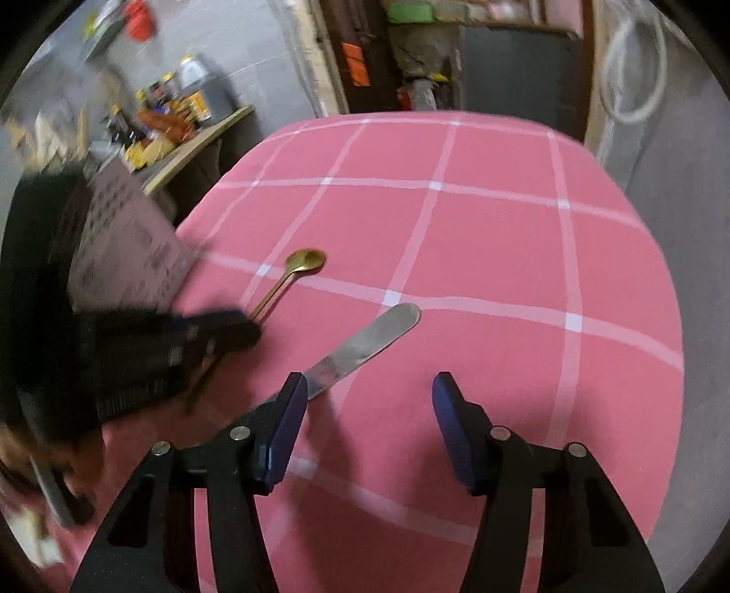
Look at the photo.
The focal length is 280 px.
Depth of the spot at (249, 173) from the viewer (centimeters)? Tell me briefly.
Looks like 31.0 centimeters.

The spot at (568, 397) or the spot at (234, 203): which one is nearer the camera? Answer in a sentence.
It's the spot at (568, 397).

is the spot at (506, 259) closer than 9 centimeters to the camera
nope

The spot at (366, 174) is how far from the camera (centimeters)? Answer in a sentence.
It's roughly 24.0 centimeters from the lens.

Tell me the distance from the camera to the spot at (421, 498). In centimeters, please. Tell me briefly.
Depth: 10.3 centimeters.

